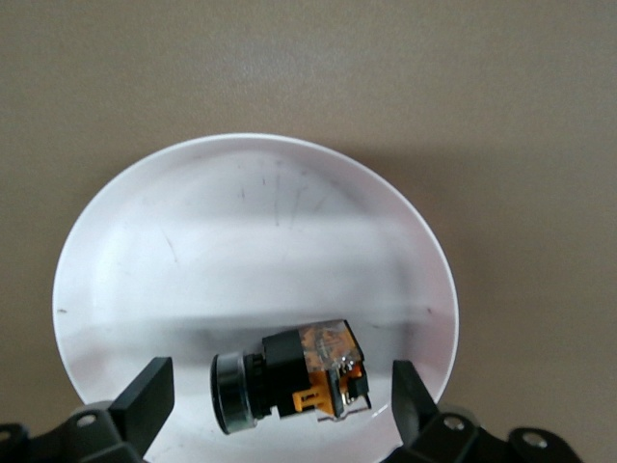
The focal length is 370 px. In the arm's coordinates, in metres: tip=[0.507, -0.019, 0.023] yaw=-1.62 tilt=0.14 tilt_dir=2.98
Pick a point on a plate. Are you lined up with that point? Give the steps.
Plate: at (232, 240)
Where the gripper would land: (286, 369)
Gap right in the picture ≈ -0.026 m
Gap up in the picture ≈ 0.052 m
Picture right, in the arm's axes = (cos(yaw), sin(yaw)) = (cos(-1.62), sin(-1.62)) = (-0.049, -0.999)
Picture up, in the arm's axes = (-sin(yaw), cos(yaw)) = (0.999, -0.049)
Move = gap right × picture right + gap up × picture up = -0.026 × (-0.049, -0.999) + 0.052 × (0.999, -0.049) = (0.053, 0.023) m
Goal = tip + move = (0.507, -0.019) + (0.053, 0.023) = (0.560, 0.004) m
Length of the move = √(0.053² + 0.023²) = 0.058 m
Lined up (within 0.02 m)? 0.058 ≥ 0.02, so no
